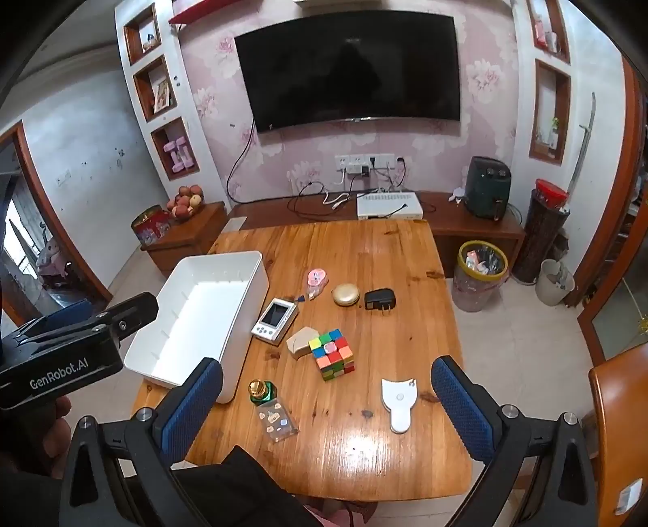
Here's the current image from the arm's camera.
(1) How wide does the hand have to open to take the colour cube at (331, 352)?
Solution: around 5.5 centimeters
(2) Looking at this photo, is the colour cube at (331, 352) or the large white bin at (210, 300) farther from where the picture was taken?
Solution: the large white bin
